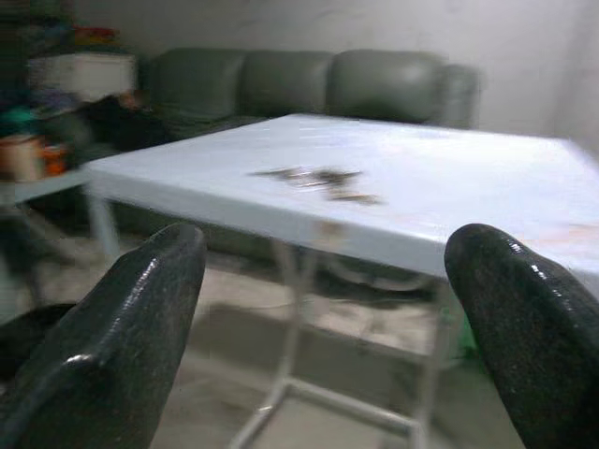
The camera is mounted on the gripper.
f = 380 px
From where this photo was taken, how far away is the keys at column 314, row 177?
Roughly 54.9 centimeters
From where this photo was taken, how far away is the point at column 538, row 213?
Roughly 46.2 centimeters
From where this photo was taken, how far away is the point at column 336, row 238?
Roughly 41.3 centimeters
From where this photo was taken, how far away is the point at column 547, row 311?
Roughly 6.6 centimeters
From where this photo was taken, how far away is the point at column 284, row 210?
Roughly 43.1 centimeters
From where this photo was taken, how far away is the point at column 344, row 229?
Roughly 40.7 centimeters
